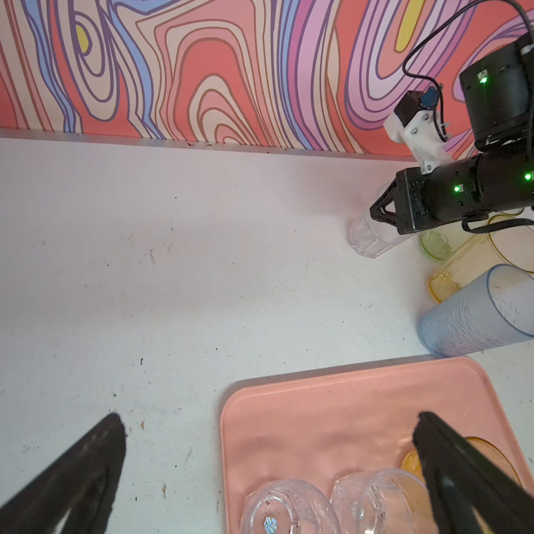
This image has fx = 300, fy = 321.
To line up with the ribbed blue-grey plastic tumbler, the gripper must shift right.
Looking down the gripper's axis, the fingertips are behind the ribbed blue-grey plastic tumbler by 213 mm.
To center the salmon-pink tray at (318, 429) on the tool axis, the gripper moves 60 mm right and 239 mm down.
